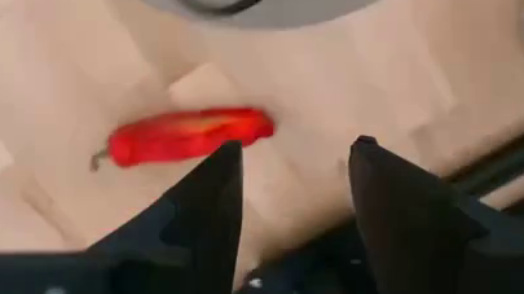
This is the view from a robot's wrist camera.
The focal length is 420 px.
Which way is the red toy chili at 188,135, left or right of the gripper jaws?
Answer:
left
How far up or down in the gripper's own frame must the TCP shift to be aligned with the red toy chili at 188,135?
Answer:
8.8cm down
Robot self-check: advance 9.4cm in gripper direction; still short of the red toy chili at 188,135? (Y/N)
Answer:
Y
